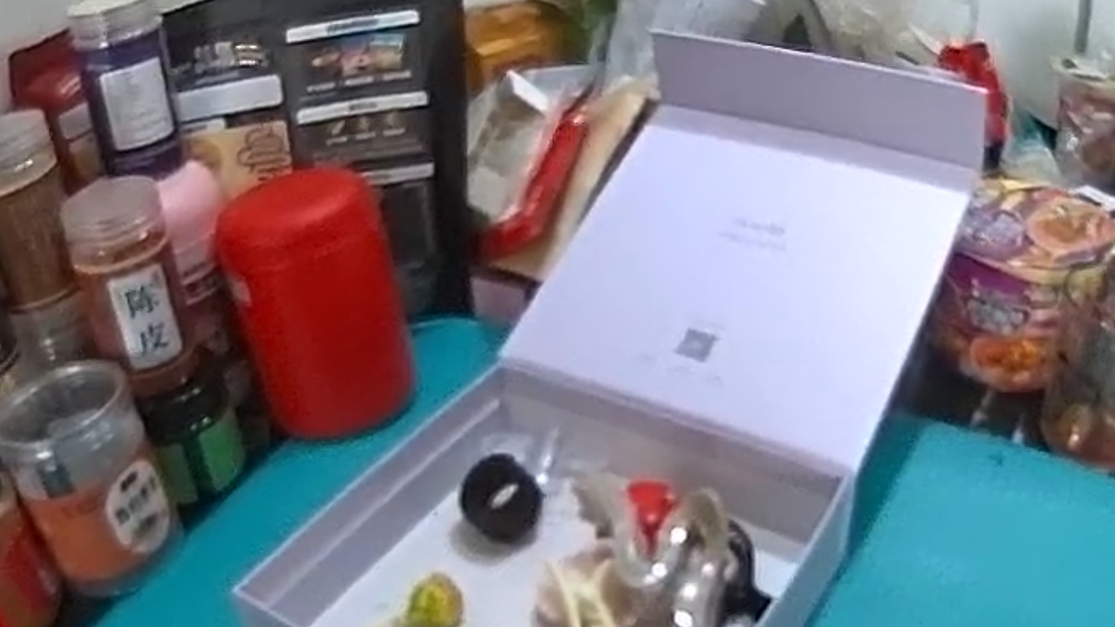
The photo places the red canister near x=310, y=271 at a depth of 58.7 cm.
In real life, the red canister near x=310, y=271 is about 16.8 cm long.
The vector from the red canister near x=310, y=271 to the lid near x=753, y=271 has a length of 25.6 cm.
